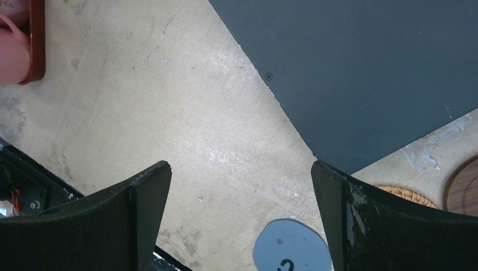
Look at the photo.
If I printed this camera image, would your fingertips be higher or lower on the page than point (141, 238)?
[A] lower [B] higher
B

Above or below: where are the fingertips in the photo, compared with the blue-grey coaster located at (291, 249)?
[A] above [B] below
A

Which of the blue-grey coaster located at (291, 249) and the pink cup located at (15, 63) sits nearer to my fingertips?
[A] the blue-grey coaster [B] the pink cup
A

